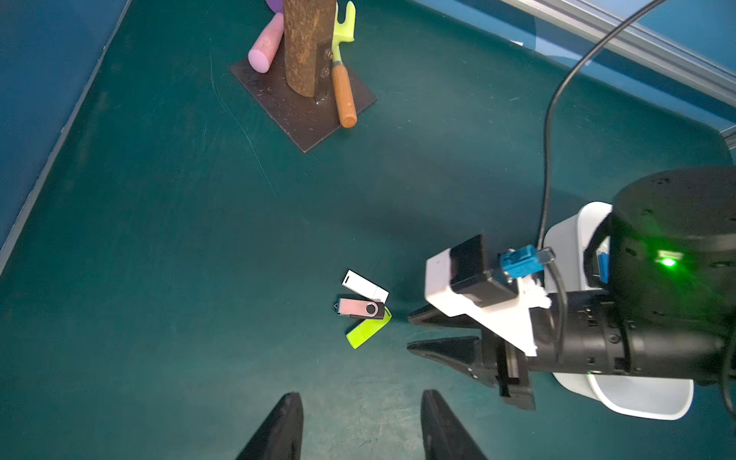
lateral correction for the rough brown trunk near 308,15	left 6 cm
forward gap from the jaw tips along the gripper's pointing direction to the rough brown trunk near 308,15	25 cm
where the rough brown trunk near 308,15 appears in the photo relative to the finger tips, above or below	above
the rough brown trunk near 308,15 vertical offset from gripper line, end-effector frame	up 16 cm
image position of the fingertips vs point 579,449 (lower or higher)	higher
